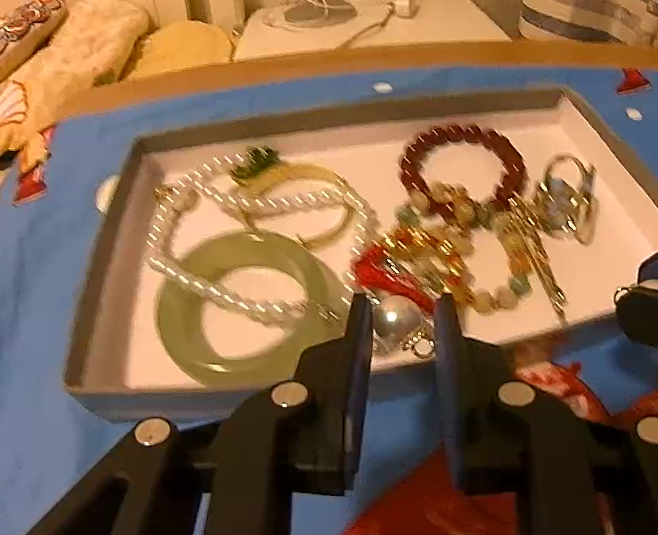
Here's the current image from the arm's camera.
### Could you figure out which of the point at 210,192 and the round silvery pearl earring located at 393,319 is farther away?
The point at 210,192 is further.

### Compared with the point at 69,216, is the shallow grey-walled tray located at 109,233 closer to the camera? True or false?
True

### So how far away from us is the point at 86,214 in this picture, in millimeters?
Depth: 263 mm.

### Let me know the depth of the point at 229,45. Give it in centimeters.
Roughly 80.1 cm.

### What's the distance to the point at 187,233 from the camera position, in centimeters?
24.5 cm or so.

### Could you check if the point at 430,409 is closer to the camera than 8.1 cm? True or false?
False

